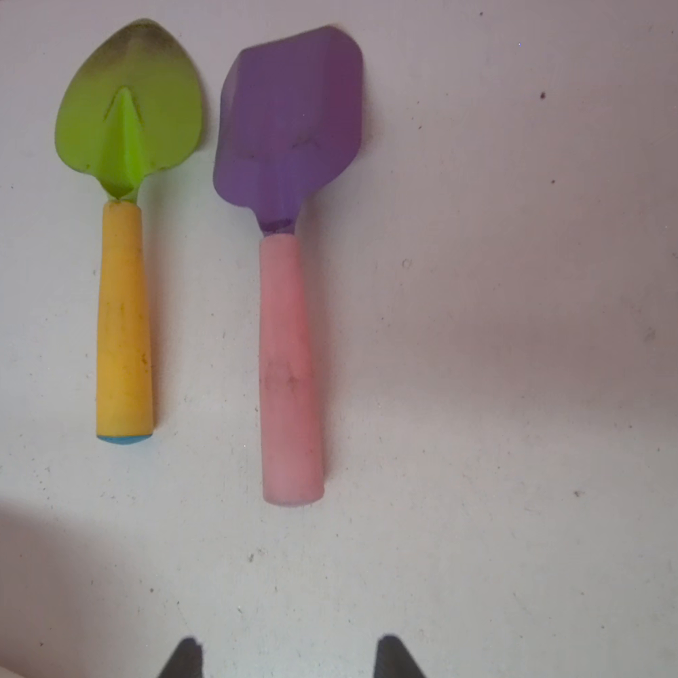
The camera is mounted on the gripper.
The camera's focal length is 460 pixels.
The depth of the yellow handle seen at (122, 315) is 0.208 meters.
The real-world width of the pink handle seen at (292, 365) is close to 0.023 meters.
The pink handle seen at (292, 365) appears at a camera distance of 0.181 meters.
